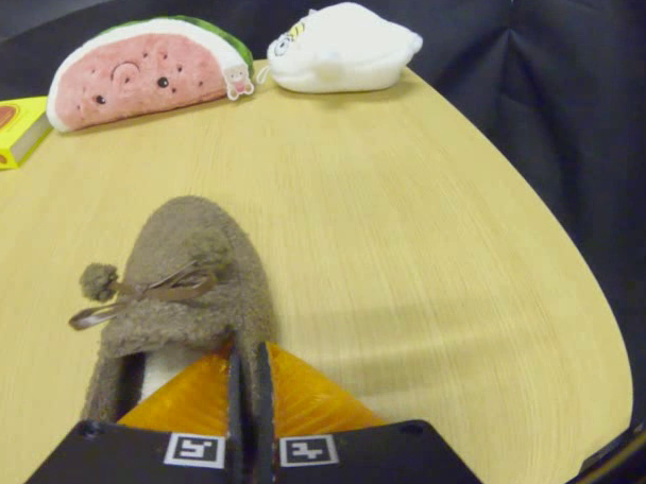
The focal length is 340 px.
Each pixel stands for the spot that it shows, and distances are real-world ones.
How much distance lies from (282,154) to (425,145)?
14.3 cm

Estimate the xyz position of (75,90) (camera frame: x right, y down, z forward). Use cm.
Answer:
(-32.8, -22.6, 32.7)

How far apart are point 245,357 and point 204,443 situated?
0.211 ft

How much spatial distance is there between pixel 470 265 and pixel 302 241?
4.64 inches

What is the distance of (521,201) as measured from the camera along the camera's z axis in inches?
10.08

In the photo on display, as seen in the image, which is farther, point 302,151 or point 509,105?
point 509,105

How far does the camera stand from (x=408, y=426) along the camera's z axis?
78 millimetres

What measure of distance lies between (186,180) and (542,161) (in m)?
0.817

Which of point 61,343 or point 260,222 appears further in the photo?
point 260,222

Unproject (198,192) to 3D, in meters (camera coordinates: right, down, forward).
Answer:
(-0.107, -0.048, 0.278)

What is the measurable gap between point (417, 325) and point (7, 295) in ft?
1.013

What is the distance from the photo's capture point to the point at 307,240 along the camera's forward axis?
9.38 inches

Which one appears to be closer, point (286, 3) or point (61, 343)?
point (61, 343)

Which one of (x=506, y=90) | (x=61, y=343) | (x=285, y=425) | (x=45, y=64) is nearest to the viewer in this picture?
(x=285, y=425)

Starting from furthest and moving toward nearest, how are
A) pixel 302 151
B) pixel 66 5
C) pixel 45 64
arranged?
1. pixel 45 64
2. pixel 66 5
3. pixel 302 151

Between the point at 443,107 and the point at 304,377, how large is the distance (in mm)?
389

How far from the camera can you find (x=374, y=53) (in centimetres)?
35.0

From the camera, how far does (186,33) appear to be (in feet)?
1.045

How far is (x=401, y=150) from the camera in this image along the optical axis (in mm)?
312

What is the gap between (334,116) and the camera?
0.367 metres

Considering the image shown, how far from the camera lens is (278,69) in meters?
0.385

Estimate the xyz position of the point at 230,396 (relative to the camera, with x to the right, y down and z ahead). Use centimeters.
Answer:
(-2.7, 6.0, 10.0)

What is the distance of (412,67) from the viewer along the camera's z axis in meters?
0.689
